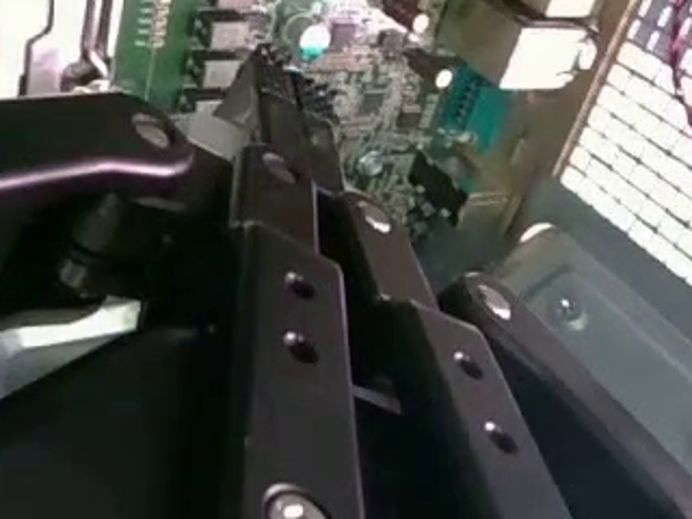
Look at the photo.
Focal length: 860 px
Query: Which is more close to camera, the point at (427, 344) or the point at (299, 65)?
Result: the point at (427, 344)
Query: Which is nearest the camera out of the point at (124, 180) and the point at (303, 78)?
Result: the point at (124, 180)
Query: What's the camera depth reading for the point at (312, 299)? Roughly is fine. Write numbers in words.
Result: nine centimetres
